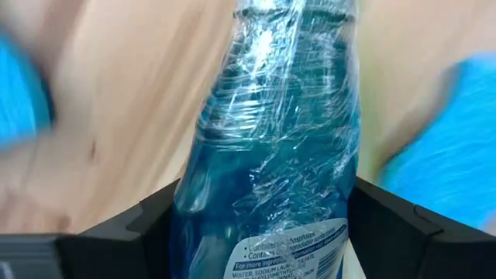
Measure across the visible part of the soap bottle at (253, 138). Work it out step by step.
Physical size: about 4.8 cm
Edge pixels: (195, 134), (358, 146)
Size in pixels = sqrt((358 - 195)^2 + (146 - 134)^2) = 163 px
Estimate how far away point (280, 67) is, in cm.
6.8
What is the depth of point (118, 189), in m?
0.15
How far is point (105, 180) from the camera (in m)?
0.15
